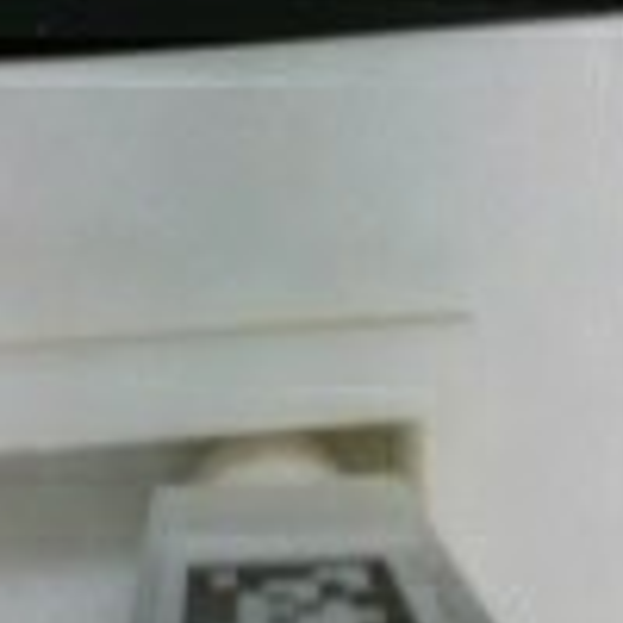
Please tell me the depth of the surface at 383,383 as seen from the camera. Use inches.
About 5.0 inches
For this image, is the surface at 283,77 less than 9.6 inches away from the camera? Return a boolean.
True
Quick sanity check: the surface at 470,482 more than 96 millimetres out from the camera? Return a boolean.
True
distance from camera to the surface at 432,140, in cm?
About 12.4 centimetres
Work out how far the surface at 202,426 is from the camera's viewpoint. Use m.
About 0.126 metres
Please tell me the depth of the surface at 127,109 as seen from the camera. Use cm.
About 12.2 centimetres
